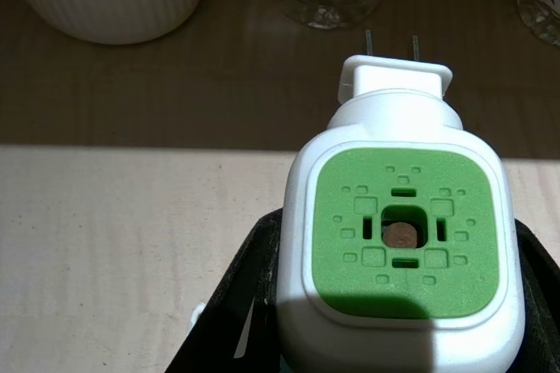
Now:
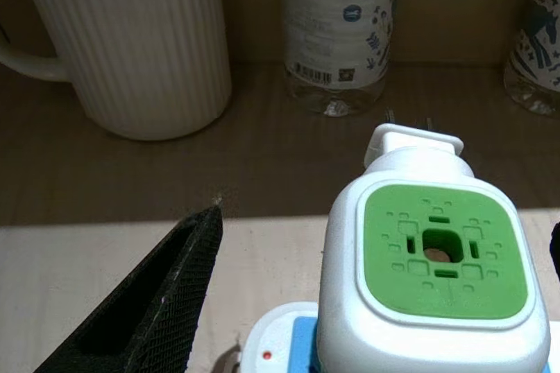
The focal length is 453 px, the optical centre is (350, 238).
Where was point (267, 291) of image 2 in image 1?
[236, 235]
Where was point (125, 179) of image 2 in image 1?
[81, 92]
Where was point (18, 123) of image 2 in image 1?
out of view
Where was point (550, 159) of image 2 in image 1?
[551, 101]
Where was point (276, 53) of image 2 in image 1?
out of view
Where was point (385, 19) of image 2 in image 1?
out of view
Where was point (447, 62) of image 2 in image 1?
out of view
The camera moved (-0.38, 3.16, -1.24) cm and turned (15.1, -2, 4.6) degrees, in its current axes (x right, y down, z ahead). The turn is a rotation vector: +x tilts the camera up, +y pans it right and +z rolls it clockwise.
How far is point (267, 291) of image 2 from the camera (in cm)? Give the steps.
In image 1: (236, 235)
Lens distortion: small
Corrected for the turn = (236, 235) rotated by (-15.1, 2, -4.6) degrees = (254, 365)
Shift in y = 365 - 291 = 74 px
Pixels from centre = 365 - 238 = 127 px
Depth = (focal length × move down - pixels from centre × move ahead) / shift = (453 × 3.16 - 127 × (-1.24)) / 74 = (1431.48 - (-157.48)) / 74 = 1588.96 / 74 = 21.5 cm
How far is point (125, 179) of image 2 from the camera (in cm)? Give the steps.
In image 1: (81, 92)
Lens distortion: small
Corrected for the turn = (81, 92) rotated by (-15.1, 2, -4.6) degrees = (107, 237)
Shift in y = 237 - 179 = 58 px
Pixels from centre = 237 - 238 = -1 px
Depth = (focal length × move down - pixels from centre × move ahead) / shift = (453 × 3.16 - (-1) × (-1.24)) / 58 = (1431.48 - 1.24) / 58 = 1430.24 / 58 = 24.7 cm
